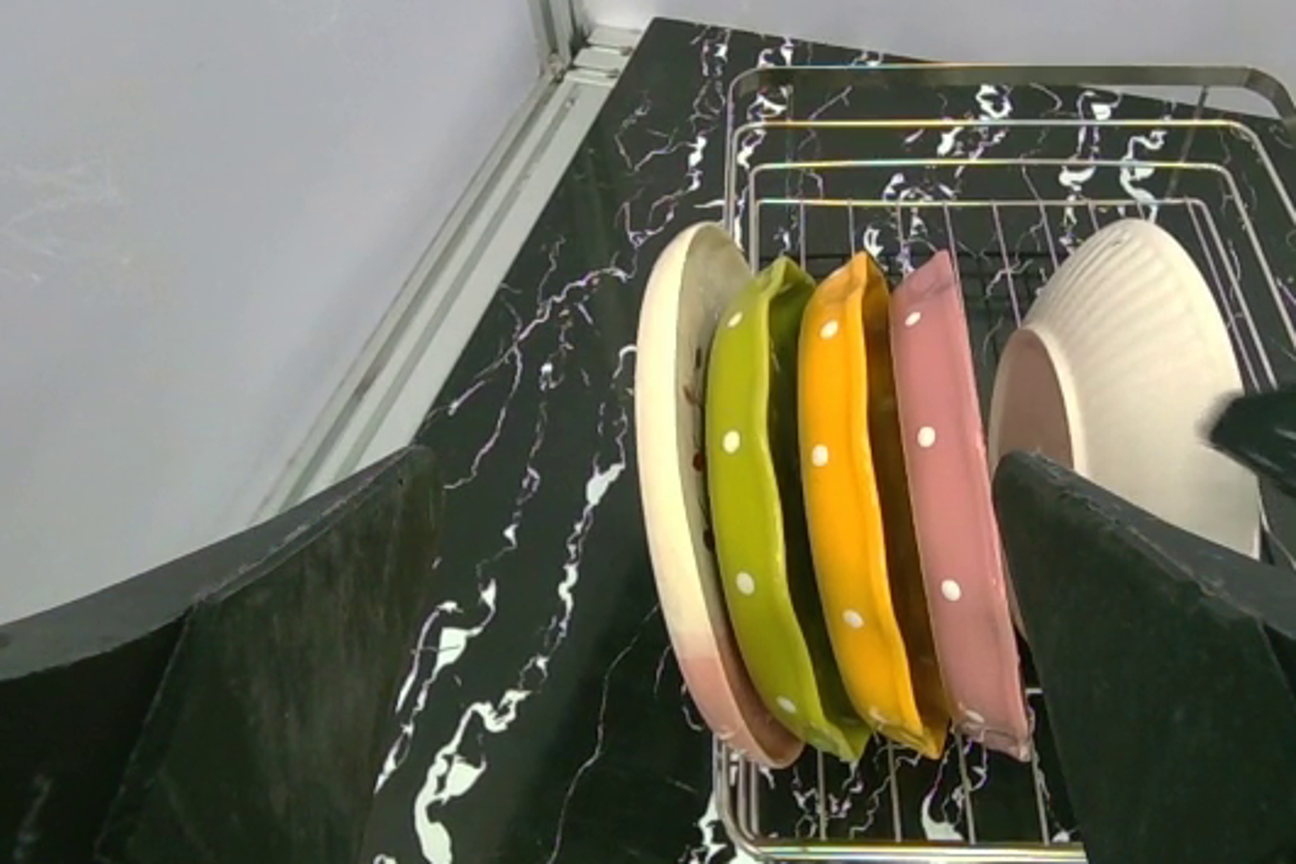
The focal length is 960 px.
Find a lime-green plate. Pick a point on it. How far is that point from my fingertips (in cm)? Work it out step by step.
Where the fingertips would meet: at (725, 481), depth: about 14.9 cm
Lime-green plate: at (752, 367), depth: about 31.0 cm
Ahead = object depth - fingertip depth = 31.0 - 14.9 = 16.1 cm
Right of the fingertips: about 0.7 cm
Down from the fingertips: about -1.6 cm
Total distance = sqrt(ahead^2 + right^2 + down^2) = sqrt(16.1^2 + 0.7^2 + (-1.6)^2) = 16.2 cm
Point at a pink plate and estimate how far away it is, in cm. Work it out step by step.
Position in the image: (938, 386)
Edges: (916, 270), (992, 748)
Span in pixels = sqrt((992 - 916)^2 + (748 - 270)^2) = 484 px
Physical span: about 16.9 cm
Distance = focal length * physical span / span in pixels = 960 * 16.9 / 484 = 33.5 cm
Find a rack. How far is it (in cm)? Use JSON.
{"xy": [1009, 179], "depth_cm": 63.6}
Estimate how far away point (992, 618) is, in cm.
28.9
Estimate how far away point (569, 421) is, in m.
0.53
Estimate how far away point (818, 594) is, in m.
0.32
